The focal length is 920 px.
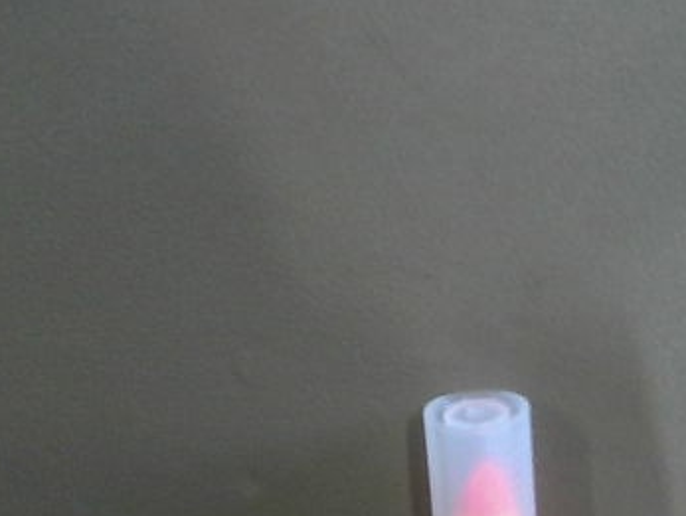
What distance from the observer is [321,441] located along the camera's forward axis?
14.8 cm

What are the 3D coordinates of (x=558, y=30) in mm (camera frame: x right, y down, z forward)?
(31, -33, 129)

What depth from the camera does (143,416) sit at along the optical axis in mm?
150

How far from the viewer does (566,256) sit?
0.449ft

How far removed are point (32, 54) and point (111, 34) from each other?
12mm

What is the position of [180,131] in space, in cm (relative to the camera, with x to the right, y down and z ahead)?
(-2.4, -1.9, 13.9)

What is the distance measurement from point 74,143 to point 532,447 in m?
0.08

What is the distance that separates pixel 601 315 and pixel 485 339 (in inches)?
0.72

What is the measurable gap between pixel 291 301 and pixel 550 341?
0.04 metres

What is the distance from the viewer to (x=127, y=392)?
149 mm

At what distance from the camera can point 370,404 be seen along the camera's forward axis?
0.14 meters

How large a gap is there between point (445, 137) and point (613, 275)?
3.3 centimetres

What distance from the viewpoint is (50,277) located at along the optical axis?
146 mm

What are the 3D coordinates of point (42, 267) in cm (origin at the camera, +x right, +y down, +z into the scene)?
(-4.5, 0.1, 14.6)

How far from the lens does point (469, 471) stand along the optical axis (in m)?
0.13

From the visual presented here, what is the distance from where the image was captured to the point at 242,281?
0.469ft

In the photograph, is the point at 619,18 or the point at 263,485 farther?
the point at 263,485

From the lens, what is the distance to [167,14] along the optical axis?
135 mm
